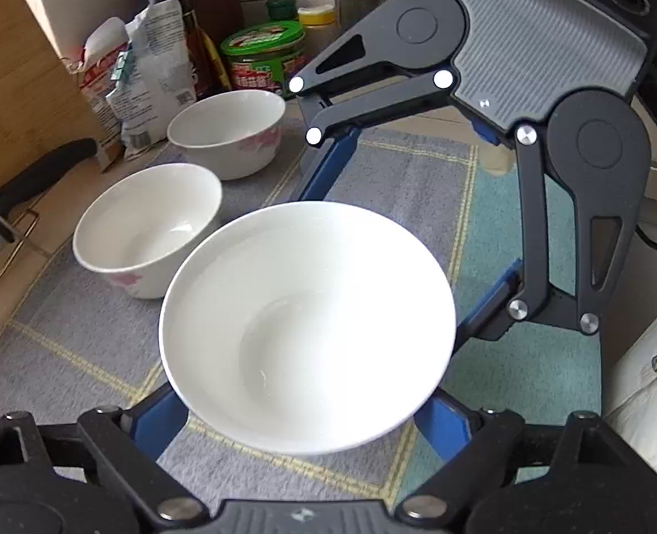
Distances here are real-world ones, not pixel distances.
The distance separating the spot at column 338, row 469 and the spot at column 587, row 160 is roughly 18 centimeters.
The vector from the spot at column 367, row 492 to the spot at column 530, row 193 has a length of 16 centimeters.
Relative to the camera, the spot at column 338, row 469 sits at a depth of 20 centimeters.
